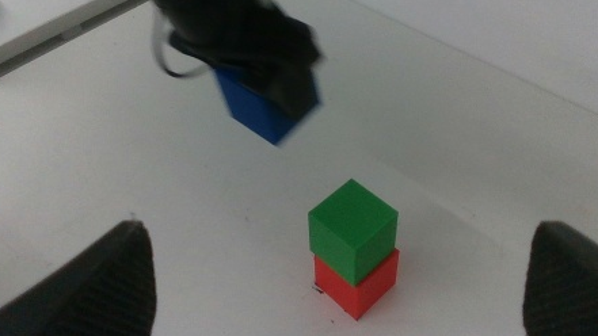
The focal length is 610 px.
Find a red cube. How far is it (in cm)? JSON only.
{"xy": [357, 297], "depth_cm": 48.4}
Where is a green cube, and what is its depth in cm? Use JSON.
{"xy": [354, 220], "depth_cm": 45.7}
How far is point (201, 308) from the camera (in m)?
0.519
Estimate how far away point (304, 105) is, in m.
0.396
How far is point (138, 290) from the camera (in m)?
0.110
